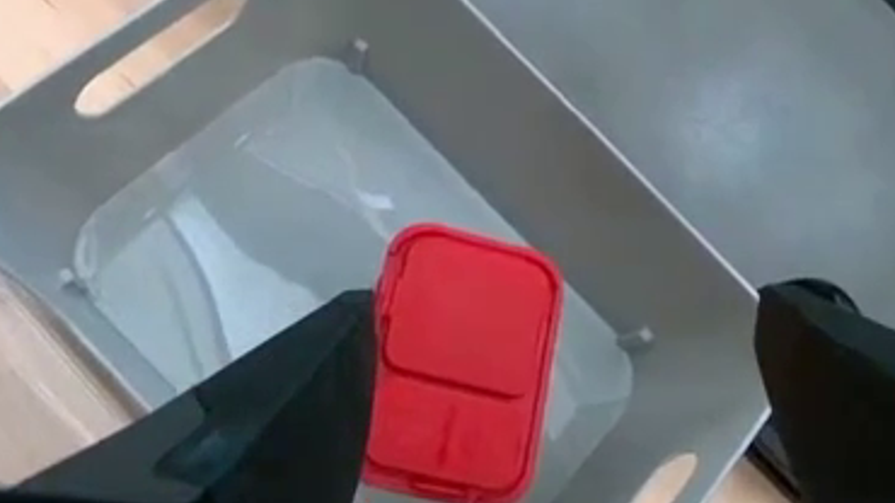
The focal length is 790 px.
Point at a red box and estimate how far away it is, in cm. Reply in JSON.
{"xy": [468, 286], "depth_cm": 19.9}
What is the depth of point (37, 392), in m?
0.241
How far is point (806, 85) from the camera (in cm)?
142.4
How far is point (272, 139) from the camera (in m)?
0.281
